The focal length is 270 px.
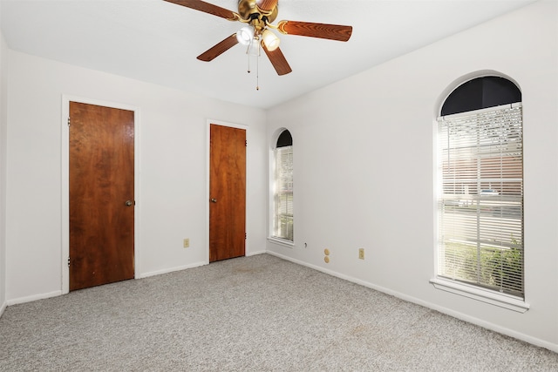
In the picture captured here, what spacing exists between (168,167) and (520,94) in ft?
12.2

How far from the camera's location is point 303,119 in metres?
3.90

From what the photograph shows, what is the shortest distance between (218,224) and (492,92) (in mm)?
3535

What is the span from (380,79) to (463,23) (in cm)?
86

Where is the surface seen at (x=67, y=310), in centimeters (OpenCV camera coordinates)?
(-196, 116, 252)

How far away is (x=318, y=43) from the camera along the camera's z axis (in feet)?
8.29

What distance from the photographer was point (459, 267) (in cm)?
246

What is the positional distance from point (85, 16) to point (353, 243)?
3.33m

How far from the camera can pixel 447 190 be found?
8.31 feet

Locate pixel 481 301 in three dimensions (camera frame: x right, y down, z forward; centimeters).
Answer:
(165, 94, 221)

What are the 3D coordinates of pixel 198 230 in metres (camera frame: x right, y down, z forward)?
(-1.16, 0.64, 3.91)

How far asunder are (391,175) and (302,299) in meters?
1.57

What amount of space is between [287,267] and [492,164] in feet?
8.56

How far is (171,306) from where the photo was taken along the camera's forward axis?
2.61 metres

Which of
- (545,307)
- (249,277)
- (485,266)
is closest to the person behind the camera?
(545,307)

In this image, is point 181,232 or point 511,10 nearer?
point 511,10

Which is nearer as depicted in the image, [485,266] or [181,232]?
[485,266]

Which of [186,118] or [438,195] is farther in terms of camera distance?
[186,118]

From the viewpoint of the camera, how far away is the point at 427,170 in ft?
8.43

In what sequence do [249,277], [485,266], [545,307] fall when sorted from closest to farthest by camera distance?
[545,307] → [485,266] → [249,277]

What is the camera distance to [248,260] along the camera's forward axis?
4195 mm

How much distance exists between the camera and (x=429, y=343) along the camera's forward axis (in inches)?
78.2

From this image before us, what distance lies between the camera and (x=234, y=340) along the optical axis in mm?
2043
